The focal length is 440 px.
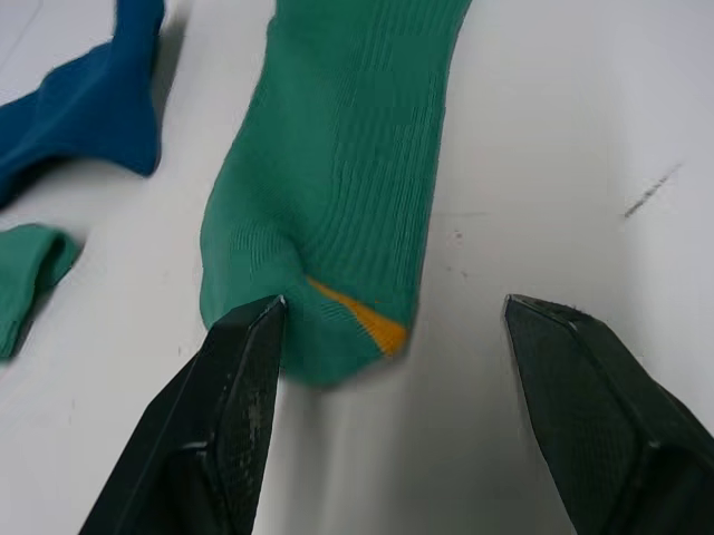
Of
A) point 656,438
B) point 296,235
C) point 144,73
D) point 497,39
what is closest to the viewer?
point 656,438

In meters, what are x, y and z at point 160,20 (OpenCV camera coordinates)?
(-0.090, -0.110, 0.197)

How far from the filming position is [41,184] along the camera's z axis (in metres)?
0.207

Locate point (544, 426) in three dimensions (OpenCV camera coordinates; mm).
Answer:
(33, 29, 78)

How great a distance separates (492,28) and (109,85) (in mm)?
148

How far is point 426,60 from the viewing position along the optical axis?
13.8 cm

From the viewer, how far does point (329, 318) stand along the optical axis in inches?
3.59

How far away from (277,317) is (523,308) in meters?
0.048

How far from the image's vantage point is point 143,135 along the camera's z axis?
17.6 cm

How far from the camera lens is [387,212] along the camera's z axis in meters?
0.112

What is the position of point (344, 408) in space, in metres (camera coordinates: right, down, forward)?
(-0.004, 0.035, 0.108)

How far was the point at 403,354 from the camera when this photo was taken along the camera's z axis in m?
0.108

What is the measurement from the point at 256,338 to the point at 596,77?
0.112 metres

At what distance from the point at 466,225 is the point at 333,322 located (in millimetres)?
47

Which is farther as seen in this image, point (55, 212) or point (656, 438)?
point (55, 212)

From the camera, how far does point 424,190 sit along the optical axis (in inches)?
4.79

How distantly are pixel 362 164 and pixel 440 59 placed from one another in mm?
45

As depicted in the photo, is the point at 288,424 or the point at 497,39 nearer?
the point at 288,424

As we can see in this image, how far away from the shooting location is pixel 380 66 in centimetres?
14.1

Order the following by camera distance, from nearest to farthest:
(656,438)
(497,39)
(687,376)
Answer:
(656,438), (687,376), (497,39)

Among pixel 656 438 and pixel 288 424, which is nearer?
pixel 656 438

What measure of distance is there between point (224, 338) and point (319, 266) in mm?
38

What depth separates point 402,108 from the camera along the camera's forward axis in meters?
0.133
